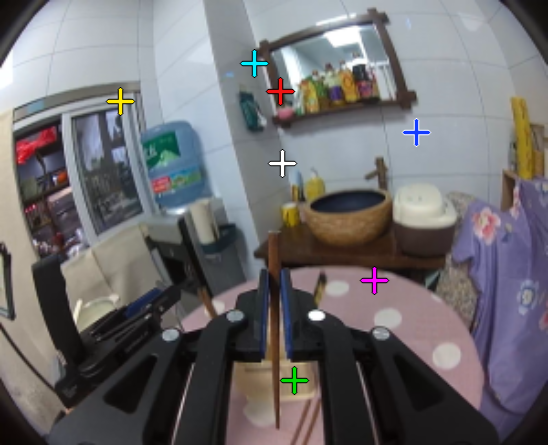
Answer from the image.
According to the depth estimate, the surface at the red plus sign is 101 cm from the camera.
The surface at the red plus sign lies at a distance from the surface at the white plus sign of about 42 cm.
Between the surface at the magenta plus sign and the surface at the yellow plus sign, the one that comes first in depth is the surface at the magenta plus sign.
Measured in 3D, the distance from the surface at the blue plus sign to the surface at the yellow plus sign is 154 cm.
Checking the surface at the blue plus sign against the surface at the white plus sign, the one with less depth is the surface at the blue plus sign.
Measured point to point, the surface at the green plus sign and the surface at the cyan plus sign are 135 cm apart.
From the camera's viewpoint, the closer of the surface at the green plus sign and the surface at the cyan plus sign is the surface at the green plus sign.
